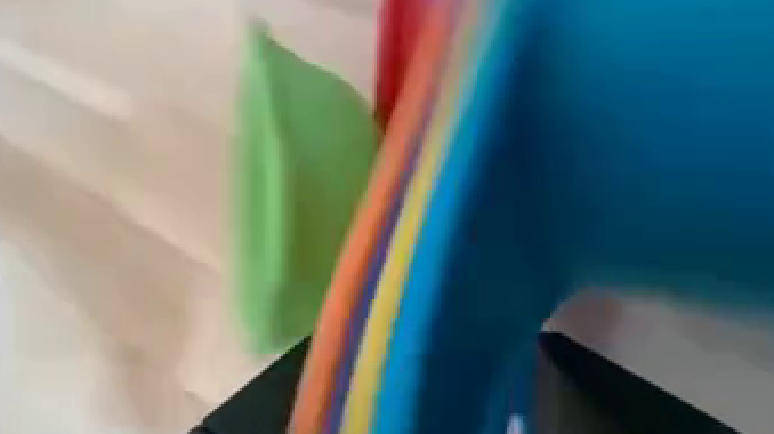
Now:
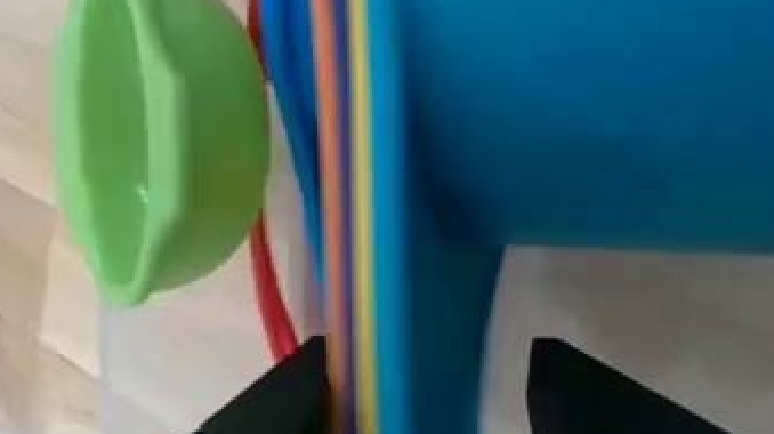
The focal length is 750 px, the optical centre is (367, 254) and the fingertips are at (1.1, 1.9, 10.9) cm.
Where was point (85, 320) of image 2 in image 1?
[230, 369]
